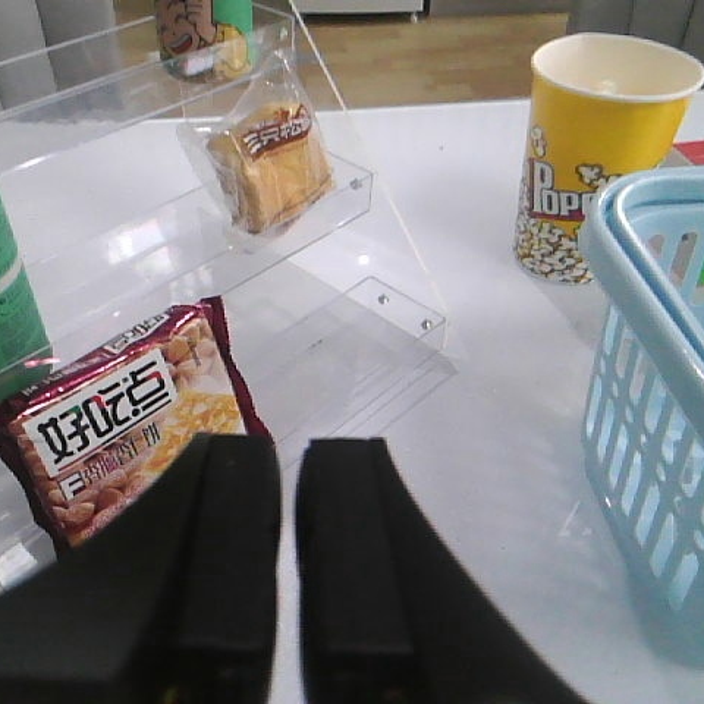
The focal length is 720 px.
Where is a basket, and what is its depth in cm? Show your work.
Pixel: (672, 235)
Edge pixels: (672, 169), (672, 653)
Span in pixels = 653 − 169 = 484 px
True span ≈ 25.9 cm
Distance from the camera = focal length × true span / span in pixels = 720 × 25.9 / 484 = 38.5 cm
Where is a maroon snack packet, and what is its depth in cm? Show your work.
Pixel: (88, 436)
Edge pixels: (22, 483), (232, 362)
Span in pixels = √((232 − 22)² + (483 − 362)²) = 242 px
True span ≈ 13.2 cm
Distance from the camera = focal length × true span / span in pixels = 720 × 13.2 / 242 = 39.3 cm
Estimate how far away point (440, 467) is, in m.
0.48
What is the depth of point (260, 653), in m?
0.07
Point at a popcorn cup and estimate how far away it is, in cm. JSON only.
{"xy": [621, 113], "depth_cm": 49.8}
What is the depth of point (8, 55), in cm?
148.3
